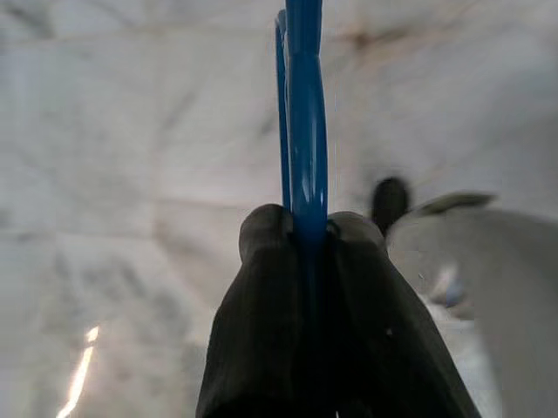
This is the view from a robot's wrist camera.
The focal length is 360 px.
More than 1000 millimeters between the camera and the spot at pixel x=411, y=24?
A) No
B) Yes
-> A
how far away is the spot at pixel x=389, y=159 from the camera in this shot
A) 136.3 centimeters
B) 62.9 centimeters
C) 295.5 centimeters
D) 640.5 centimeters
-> B
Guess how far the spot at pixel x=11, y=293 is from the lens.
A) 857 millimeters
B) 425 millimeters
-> A
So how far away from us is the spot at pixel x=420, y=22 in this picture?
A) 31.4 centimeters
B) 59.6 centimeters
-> B
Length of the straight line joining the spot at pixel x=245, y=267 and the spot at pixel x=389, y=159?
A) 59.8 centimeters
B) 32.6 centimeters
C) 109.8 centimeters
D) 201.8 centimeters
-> A
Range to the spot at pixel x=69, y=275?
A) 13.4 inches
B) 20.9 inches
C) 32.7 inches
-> C
